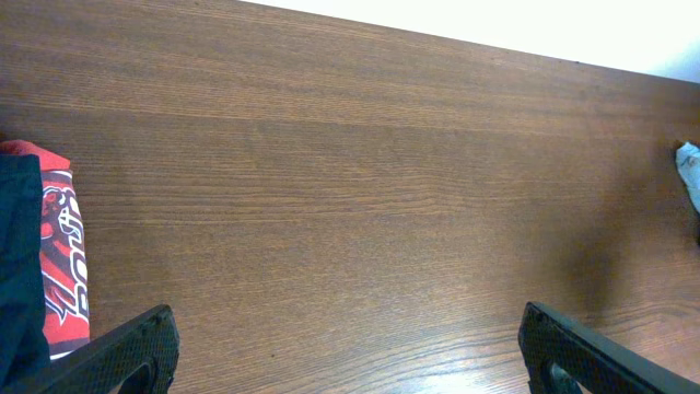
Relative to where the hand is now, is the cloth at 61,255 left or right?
left
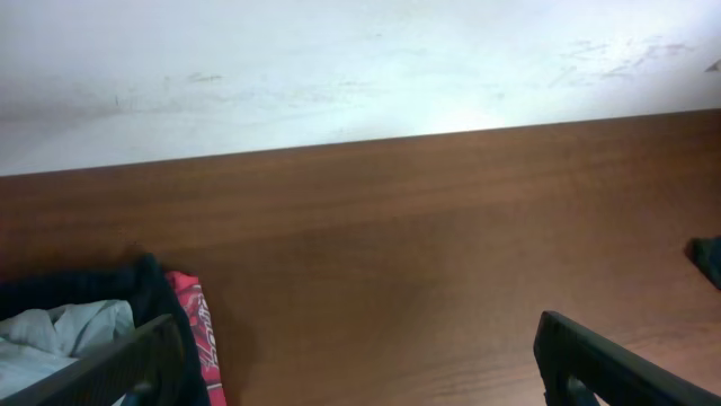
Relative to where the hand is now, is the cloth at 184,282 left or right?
left
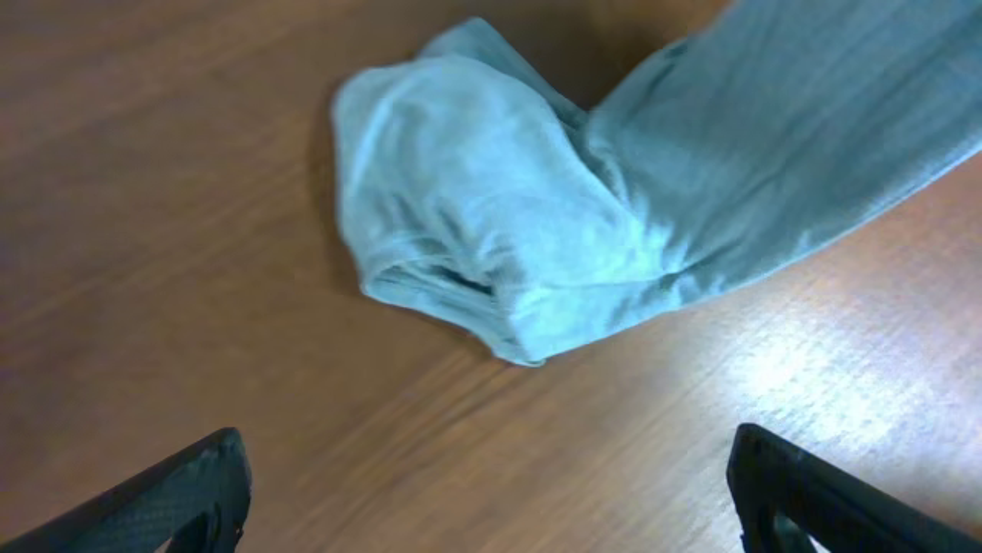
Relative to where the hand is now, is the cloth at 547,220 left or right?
right
